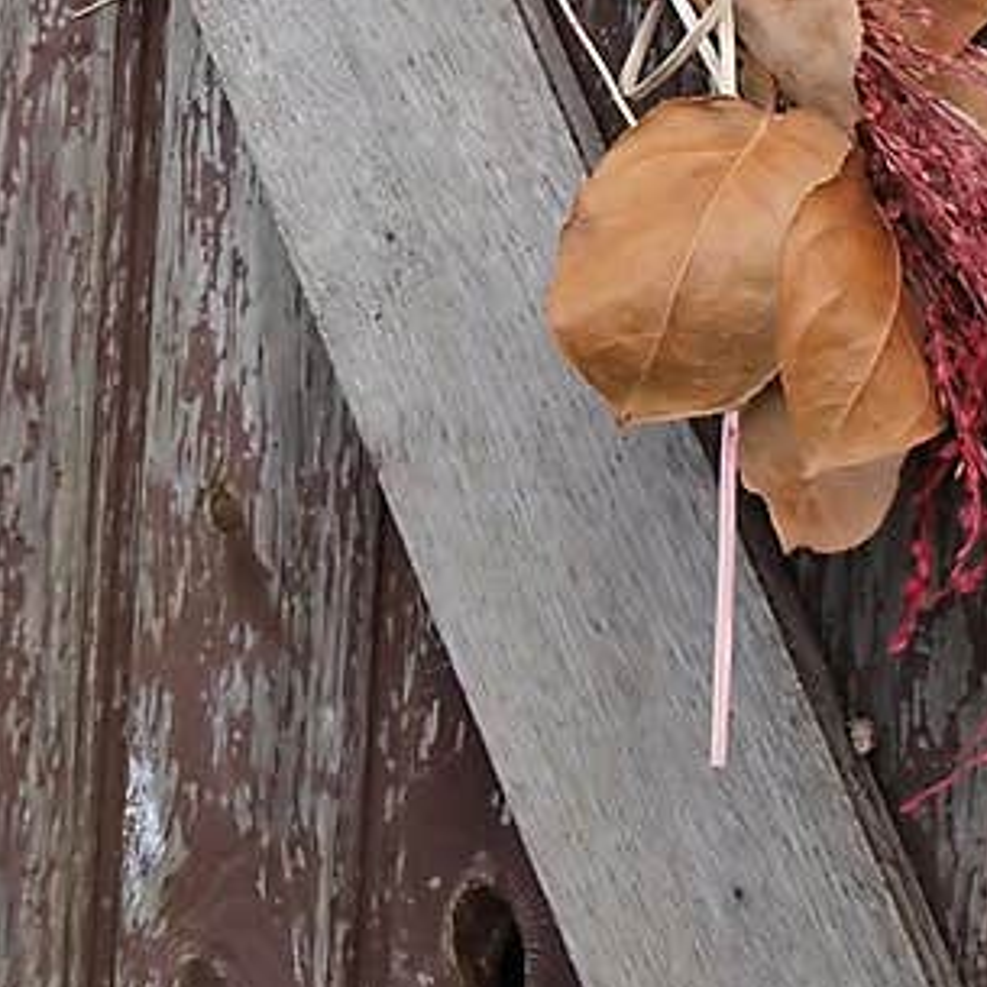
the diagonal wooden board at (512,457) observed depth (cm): 109.7
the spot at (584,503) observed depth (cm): 108.2
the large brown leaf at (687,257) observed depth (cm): 96.4
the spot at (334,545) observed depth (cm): 119.3
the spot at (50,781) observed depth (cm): 128.8
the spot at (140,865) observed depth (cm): 125.5
